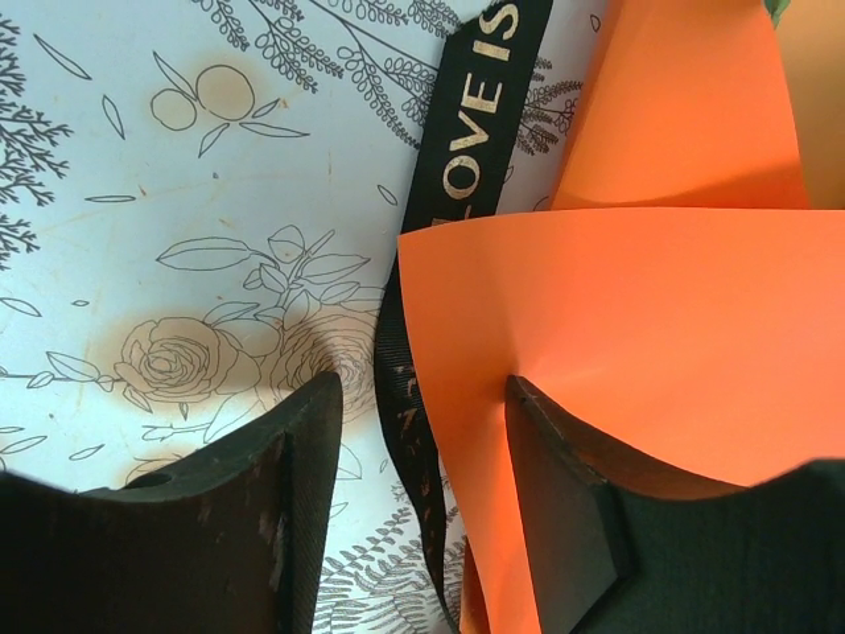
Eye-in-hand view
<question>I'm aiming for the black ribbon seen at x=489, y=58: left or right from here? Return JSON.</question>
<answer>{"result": "right"}</answer>
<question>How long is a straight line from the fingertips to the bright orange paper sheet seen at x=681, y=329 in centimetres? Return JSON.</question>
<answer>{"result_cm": 8.2}</answer>
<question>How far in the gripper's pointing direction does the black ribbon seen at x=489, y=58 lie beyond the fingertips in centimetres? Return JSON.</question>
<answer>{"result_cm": 4.5}</answer>
